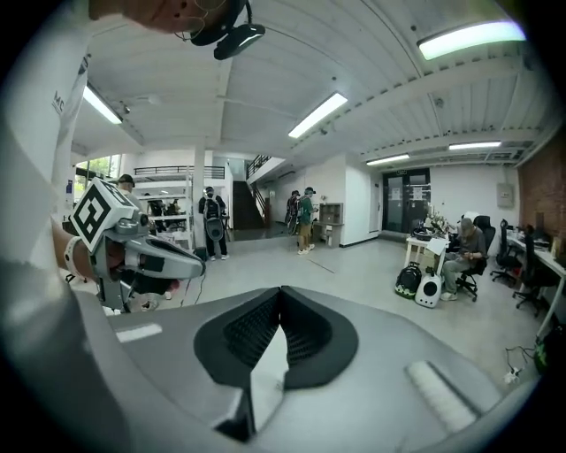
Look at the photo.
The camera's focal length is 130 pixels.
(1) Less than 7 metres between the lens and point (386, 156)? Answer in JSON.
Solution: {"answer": true}
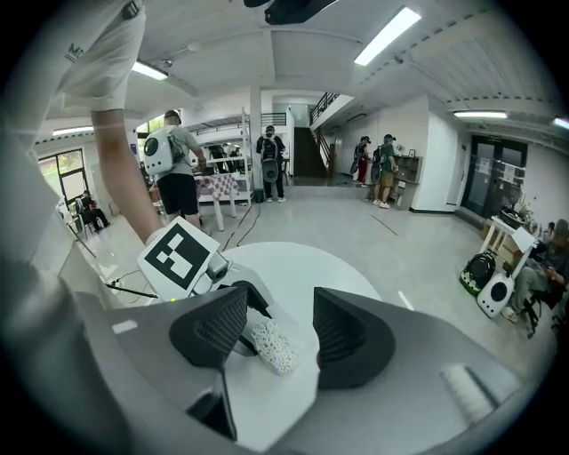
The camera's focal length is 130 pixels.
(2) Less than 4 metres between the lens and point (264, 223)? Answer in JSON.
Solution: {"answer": true}
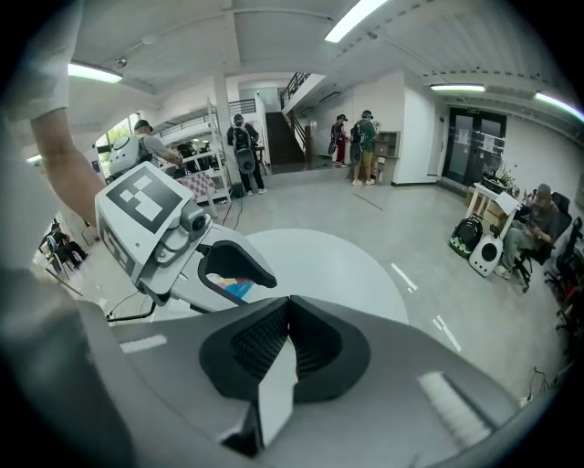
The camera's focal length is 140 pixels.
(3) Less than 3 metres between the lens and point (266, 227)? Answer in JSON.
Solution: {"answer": true}
